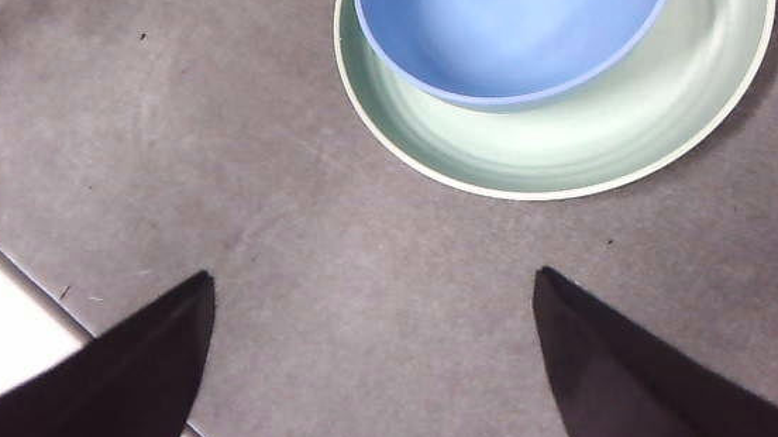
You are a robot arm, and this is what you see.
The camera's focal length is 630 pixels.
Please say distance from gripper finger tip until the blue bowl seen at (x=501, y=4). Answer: about 242 mm
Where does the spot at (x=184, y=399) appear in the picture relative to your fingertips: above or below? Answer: below
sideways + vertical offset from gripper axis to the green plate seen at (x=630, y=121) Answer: 117 mm to the right, 27 mm down
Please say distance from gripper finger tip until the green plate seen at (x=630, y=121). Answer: about 209 mm
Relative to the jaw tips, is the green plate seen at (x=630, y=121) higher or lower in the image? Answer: higher
